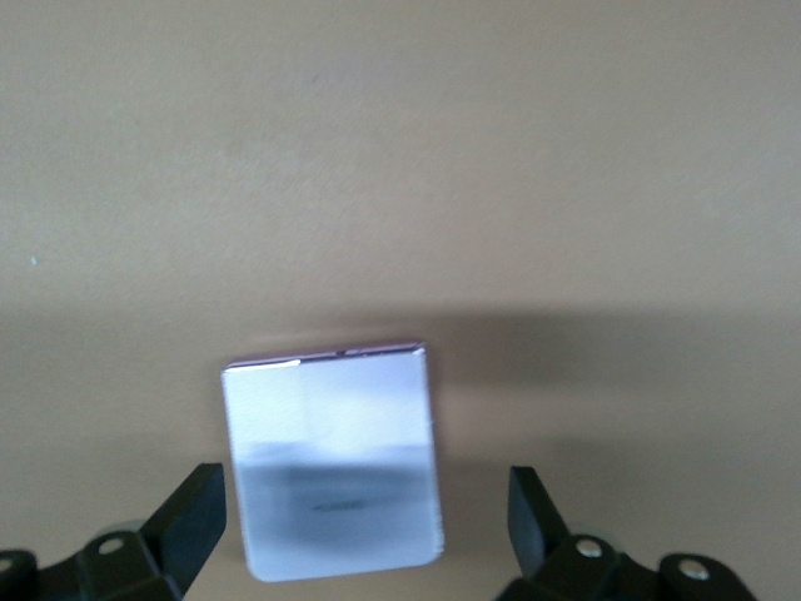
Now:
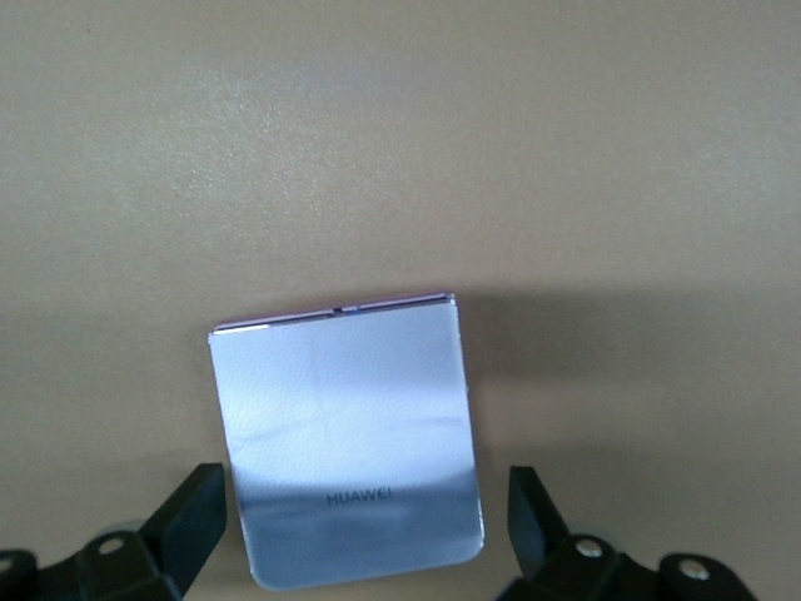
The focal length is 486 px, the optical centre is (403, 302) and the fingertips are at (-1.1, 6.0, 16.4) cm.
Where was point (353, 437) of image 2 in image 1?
[336, 458]
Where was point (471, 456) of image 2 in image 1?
[431, 477]
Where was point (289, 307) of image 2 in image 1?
[287, 349]
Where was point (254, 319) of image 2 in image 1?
[258, 359]
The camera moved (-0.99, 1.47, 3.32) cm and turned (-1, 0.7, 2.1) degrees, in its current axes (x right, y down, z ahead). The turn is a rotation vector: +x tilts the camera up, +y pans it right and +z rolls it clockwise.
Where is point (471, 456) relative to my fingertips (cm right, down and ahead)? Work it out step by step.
Match in image 1: (431, 477)
Lens distortion: small
Without the rotation = (431, 477) rotated by (1, -0.7, -2.1) degrees = (431, 466)
Disparity in x = 431 - 471 = -40 px
Pixels from centre = 431 - 403 = 28 px
Depth = (focal length * move right - pixels from centre * move ahead) / disparity = (486 * (-0.99) - 28 * 3.32) / (-40) = (-481.14 - 92.96) / (-40) = -574.1 / (-40) = 14.4 cm
Right of the camera = (x - centre x) * depth / focal length = (471 - 403) * 14.4 / 486 = 2.0 cm
Down from the camera = (y - centre y) * depth / focal length = (456 - 302) * 14.4 / 486 = 4.6 cm
From the fingertips = (right, down, depth) - fingertips = (2.0, 4.6, 14.4) - (-1.1, 6.0, 16.4) = (3.1, -1.4, -2.0) cm
If I closed now, would that point be between the fingertips? maybe
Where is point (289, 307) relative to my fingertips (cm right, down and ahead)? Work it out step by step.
Match in image 1: (287, 349)
Lens distortion: small
Without the rotation = (287, 349) rotated by (1, -0.7, -2.1) degrees = (283, 345)
Disparity in y = 345 - 307 = 38 px
Pixels from centre = 345 - 302 = 43 px
Depth = (focal length * move down - pixels from centre * move ahead) / disparity = (486 * 1.47 - 43 * 3.32) / 38 = (714.42 - 142.76) / 38 = 571.66 / 38 = 15.0 cm
Right of the camera = (x - centre x) * depth / focal length = (289 - 403) * 15.0 / 486 = -3.5 cm
Down from the camera = (y - centre y) * depth / focal length = (307 - 302) * 15.0 / 486 = 0.2 cm
From the fingertips = (right, down, depth) - fingertips = (-3.5, 0.2, 15.0) - (-1.1, 6.0, 16.4) = (-2.4, -5.8, -1.4) cm
If I closed now, would that point be between the fingertips? no
